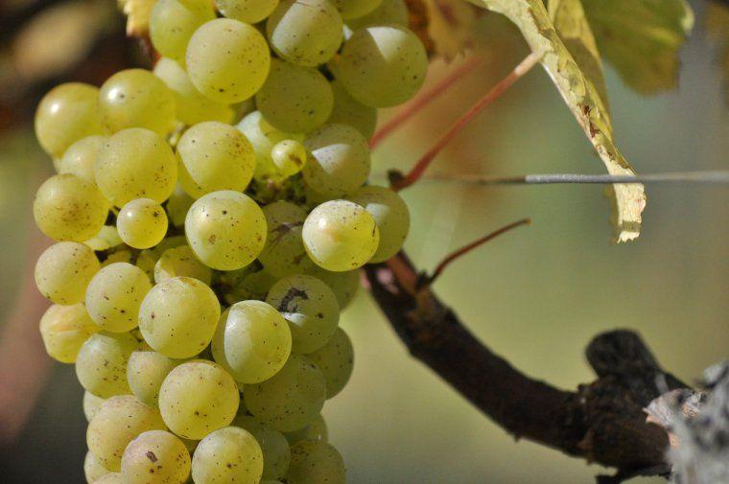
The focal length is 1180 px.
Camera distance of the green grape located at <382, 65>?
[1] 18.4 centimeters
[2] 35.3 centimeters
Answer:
1
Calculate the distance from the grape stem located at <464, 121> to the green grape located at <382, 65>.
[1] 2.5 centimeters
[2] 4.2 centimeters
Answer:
1
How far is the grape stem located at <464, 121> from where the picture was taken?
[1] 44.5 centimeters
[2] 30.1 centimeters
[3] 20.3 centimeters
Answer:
3
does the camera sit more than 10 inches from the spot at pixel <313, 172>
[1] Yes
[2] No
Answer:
2
